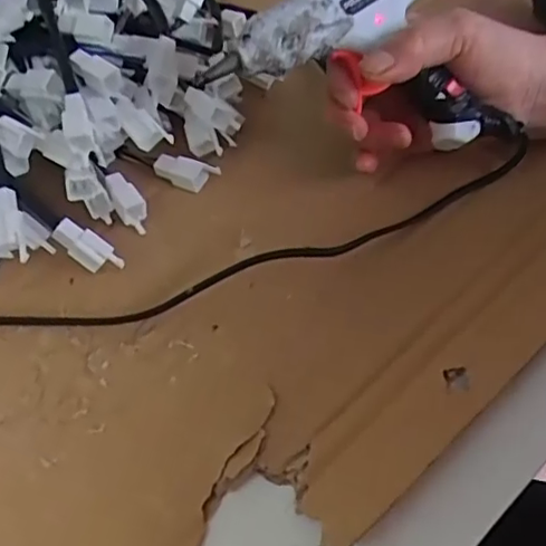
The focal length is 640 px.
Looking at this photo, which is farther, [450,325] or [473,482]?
[450,325]

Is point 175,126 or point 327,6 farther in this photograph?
point 175,126

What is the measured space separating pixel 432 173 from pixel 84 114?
0.645 feet

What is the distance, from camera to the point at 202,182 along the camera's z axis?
38.0 centimetres

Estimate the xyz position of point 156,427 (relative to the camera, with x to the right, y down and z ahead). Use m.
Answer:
(-0.053, 0.070, 0.297)

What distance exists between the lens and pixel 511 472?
0.908 feet

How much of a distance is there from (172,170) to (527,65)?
204mm

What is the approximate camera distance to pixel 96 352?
1.062 feet

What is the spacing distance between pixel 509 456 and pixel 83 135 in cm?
25.8

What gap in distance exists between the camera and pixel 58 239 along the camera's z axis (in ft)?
1.134

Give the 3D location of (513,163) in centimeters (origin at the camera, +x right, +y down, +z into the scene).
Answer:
(13.6, -6.2, 36.1)

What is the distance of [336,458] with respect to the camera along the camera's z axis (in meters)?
0.281

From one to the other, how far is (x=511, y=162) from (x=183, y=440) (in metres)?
0.233

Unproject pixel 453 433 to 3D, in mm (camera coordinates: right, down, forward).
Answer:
(77, 68, 274)

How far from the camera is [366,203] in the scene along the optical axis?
0.377m

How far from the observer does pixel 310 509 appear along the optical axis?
0.271 metres

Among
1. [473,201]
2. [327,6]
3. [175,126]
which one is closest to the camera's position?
[327,6]

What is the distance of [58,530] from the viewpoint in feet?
0.897

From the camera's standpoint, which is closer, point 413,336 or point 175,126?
point 413,336

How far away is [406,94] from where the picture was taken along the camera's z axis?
1.046 ft

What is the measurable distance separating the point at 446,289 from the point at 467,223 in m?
0.042

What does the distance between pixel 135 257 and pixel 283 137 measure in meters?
0.110

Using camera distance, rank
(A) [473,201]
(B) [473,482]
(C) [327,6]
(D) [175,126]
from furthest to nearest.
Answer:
(D) [175,126]
(A) [473,201]
(C) [327,6]
(B) [473,482]
